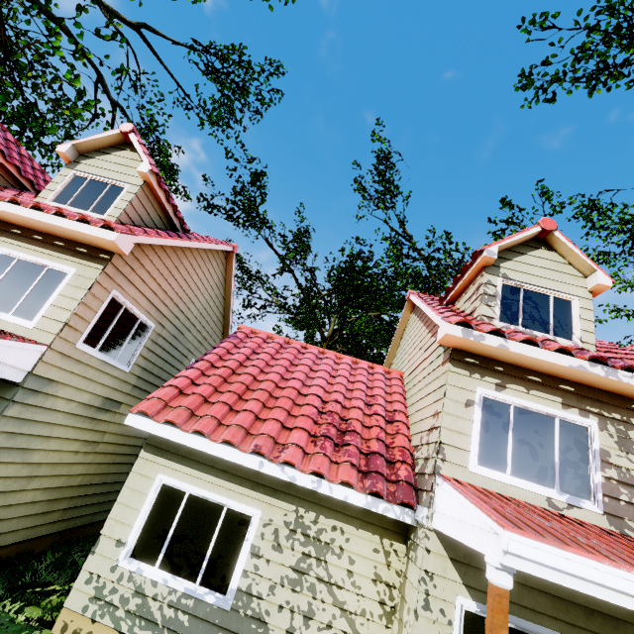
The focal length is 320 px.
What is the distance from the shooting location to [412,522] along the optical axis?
5066 mm

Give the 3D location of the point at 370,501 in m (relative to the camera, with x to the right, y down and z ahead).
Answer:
(0.88, 3.02, 5.18)

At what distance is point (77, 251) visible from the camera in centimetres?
671

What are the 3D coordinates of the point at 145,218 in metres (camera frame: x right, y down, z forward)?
(-4.28, -2.45, 7.89)

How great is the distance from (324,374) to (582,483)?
531 centimetres

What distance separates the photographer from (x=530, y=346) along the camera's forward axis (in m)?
5.38

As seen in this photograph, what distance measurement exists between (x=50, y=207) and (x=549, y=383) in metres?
10.4

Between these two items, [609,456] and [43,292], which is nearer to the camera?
[609,456]

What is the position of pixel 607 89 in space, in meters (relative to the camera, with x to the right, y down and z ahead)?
(8.78, -6.87, 9.58)

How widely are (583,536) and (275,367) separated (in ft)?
20.5

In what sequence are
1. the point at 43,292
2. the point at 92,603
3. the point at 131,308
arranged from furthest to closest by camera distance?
the point at 131,308 → the point at 43,292 → the point at 92,603

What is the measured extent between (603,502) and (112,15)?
744 inches

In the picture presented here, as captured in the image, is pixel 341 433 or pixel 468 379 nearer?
pixel 468 379

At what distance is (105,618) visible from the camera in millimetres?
4898

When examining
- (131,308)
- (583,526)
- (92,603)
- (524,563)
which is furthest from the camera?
(131,308)

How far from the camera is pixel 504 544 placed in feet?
9.60

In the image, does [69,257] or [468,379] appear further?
[69,257]

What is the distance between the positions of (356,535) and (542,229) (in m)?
7.06

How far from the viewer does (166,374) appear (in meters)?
10.1

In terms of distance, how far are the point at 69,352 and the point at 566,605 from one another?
9120 mm

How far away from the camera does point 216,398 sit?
6.56m

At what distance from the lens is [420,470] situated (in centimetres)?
563

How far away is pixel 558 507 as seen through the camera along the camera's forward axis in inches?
189
